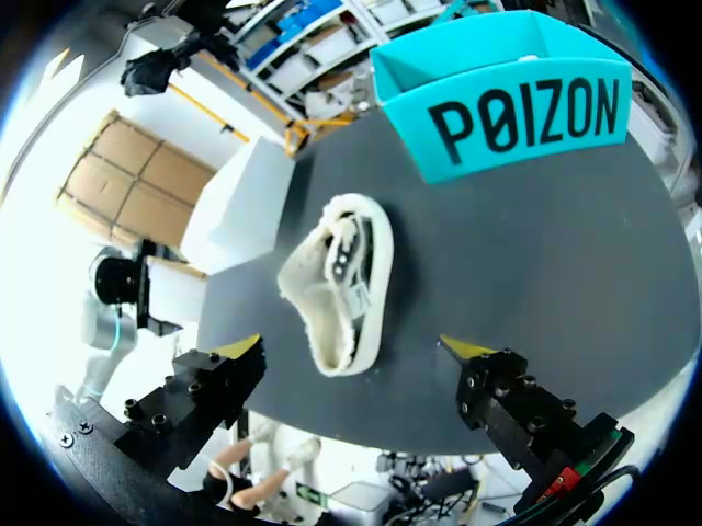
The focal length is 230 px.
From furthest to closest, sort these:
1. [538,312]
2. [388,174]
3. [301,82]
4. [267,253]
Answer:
[301,82] > [267,253] > [388,174] > [538,312]

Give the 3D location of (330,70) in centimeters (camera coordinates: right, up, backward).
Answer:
(-22.2, 200.1, -185.6)

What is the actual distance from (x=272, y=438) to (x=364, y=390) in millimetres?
1511

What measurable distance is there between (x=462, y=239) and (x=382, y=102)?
0.640 ft

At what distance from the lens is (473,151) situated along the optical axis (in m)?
0.254

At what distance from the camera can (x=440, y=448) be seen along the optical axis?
0.184 m

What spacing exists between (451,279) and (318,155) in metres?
0.473

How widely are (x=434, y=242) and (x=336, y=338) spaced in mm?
179

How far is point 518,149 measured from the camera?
0.752 feet

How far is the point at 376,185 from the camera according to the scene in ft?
1.290

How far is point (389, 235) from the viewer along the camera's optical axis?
12.65 inches

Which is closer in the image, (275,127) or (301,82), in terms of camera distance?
(301,82)

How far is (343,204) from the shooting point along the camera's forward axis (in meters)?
0.334

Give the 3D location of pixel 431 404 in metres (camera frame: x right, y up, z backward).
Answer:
(0.090, -0.165, -0.215)

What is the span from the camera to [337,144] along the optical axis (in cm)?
53.1

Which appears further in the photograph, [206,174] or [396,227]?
[206,174]

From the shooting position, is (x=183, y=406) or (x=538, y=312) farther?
(x=538, y=312)

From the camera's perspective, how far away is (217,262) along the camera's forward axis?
58.8 centimetres

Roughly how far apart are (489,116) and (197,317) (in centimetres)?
170.2

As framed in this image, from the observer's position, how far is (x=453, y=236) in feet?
0.915

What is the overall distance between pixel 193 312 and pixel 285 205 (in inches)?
48.81

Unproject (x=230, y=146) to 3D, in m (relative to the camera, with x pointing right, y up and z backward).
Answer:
(-1.069, 1.004, -1.685)

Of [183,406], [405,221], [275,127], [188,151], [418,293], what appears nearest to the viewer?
[183,406]
